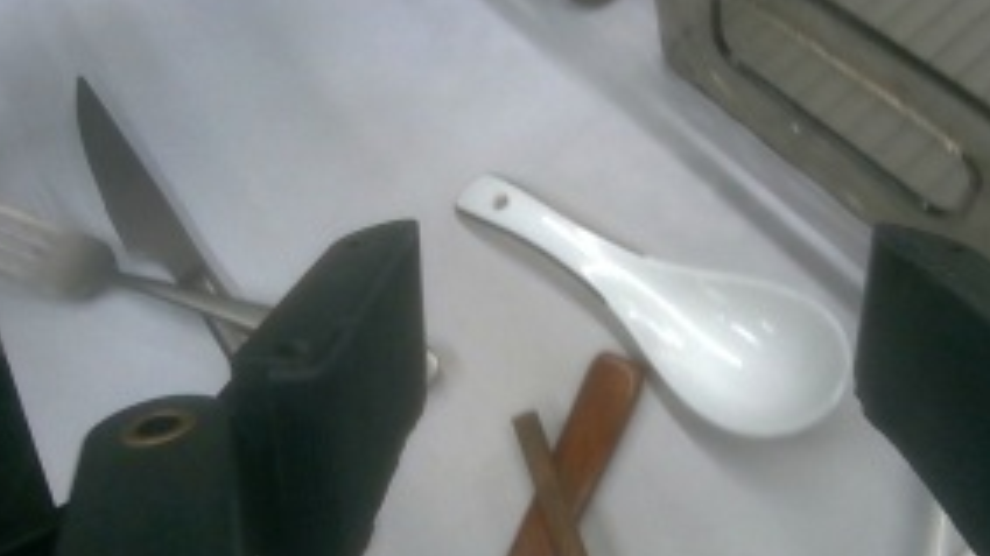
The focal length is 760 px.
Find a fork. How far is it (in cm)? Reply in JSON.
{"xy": [57, 260], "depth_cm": 26.6}
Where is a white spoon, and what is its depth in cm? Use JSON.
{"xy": [746, 351], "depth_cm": 20.5}
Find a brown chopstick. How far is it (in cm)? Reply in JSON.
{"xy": [606, 400], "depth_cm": 20.9}
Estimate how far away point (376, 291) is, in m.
0.080
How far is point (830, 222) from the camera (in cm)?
22.9
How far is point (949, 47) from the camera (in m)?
0.248
